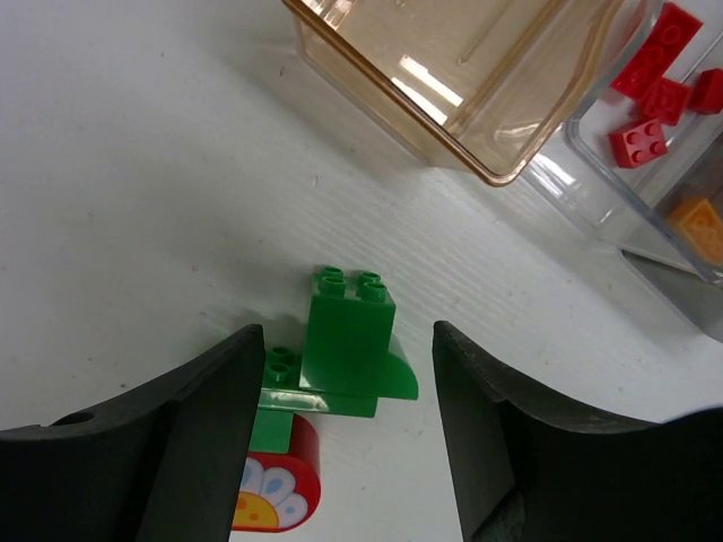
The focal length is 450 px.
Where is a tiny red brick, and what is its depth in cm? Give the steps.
Pixel: (638, 141)
Edges: (632, 123), (645, 163)
Apparent size = sqrt((645 - 632)**2 + (163 - 123)**2) = 42 px
Actual size ~ 1.7 cm
Depth = focal length * actual size / apparent size = 450 * 1.7 / 42 = 18.2 cm
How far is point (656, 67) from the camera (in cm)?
17.2
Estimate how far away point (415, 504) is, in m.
0.228
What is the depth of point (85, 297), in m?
0.182
